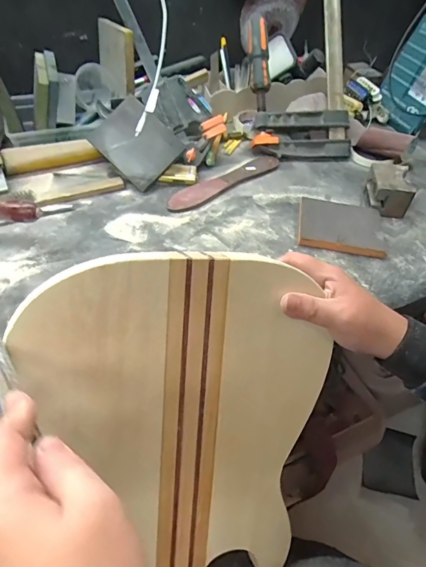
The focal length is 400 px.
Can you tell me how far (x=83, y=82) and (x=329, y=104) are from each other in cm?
43.7

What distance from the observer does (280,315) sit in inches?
15.52

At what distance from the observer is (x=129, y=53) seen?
60.0cm

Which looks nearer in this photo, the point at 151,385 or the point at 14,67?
the point at 151,385

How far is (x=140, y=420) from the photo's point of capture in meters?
0.36

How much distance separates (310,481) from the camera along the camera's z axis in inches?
29.18

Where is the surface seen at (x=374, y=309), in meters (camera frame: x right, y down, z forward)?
(0.167, 0.027, 0.412)

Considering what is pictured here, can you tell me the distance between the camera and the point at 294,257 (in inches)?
16.47

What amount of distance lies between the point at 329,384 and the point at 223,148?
0.49 m

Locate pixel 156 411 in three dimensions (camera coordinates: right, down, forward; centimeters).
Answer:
(-5.3, 11.9, 36.8)

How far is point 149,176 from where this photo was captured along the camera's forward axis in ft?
2.00

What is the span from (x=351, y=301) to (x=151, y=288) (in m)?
0.20

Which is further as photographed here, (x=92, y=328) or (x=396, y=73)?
(x=396, y=73)

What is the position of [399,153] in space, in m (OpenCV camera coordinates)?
(0.328, -0.229, 0.701)

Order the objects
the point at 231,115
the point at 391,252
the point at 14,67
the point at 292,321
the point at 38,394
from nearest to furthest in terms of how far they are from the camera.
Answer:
the point at 38,394, the point at 292,321, the point at 391,252, the point at 14,67, the point at 231,115

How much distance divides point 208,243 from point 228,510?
0.33 m

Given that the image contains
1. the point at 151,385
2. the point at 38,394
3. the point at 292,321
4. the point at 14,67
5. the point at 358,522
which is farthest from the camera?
the point at 358,522

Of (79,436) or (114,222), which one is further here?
(114,222)

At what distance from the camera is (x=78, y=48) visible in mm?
672

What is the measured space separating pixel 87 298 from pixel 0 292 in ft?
0.69

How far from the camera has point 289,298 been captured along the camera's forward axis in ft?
1.25

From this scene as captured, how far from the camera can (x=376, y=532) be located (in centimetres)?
106.4

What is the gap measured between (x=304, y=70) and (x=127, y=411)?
2.411ft
